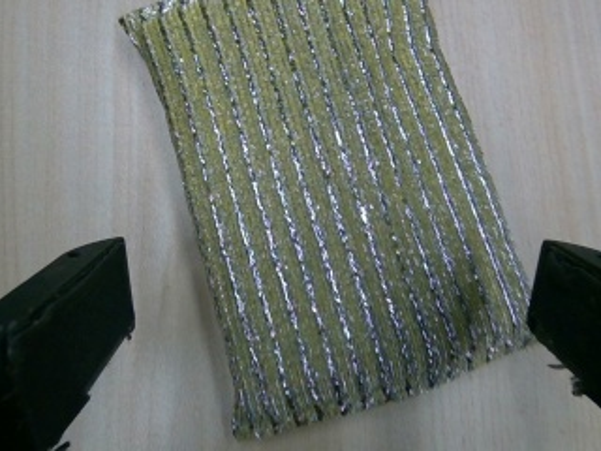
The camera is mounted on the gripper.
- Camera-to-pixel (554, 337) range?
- Estimated at 3.3 inches.
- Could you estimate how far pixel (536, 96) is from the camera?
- The camera is 5.4 inches from pixel (536, 96).
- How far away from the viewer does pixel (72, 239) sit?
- Maybe 4.8 inches.
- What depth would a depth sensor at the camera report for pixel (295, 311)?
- Depth: 4.8 inches.
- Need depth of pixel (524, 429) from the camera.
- Looks like 4.9 inches.
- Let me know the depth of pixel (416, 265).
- Somewhere near 5.0 inches.
